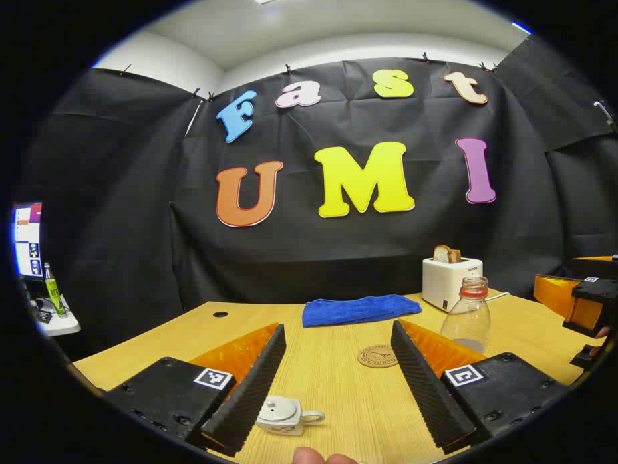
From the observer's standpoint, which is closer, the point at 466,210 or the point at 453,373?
the point at 453,373

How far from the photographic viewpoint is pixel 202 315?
0.569 m

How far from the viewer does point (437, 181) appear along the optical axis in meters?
0.624

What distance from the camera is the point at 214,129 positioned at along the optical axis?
91.4 centimetres

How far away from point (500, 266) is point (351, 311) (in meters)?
0.587

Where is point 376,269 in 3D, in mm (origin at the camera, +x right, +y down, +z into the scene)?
(222, 141, 666)

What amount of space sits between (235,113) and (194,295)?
3.309 ft

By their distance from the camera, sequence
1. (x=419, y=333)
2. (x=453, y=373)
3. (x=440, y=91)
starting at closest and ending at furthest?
(x=453, y=373)
(x=419, y=333)
(x=440, y=91)

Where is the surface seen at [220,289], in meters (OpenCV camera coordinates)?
(-0.377, 0.265, 0.797)

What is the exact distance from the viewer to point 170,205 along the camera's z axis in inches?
32.38

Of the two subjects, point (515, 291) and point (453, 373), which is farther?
point (515, 291)

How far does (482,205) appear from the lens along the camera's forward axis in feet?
1.840

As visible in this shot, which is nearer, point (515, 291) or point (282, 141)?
point (515, 291)

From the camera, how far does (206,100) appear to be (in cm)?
94.4

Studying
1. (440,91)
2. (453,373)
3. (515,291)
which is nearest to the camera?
(453,373)

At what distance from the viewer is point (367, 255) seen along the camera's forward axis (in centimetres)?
66.9

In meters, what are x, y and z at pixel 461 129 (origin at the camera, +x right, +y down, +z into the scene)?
(0.571, -0.469, 0.572)

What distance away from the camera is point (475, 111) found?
51.5cm

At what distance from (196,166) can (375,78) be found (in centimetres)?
96.1

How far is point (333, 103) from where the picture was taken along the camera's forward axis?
0.769 m

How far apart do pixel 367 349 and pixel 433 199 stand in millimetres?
574

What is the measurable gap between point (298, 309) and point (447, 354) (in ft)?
1.996

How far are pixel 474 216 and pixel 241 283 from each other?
0.904 m
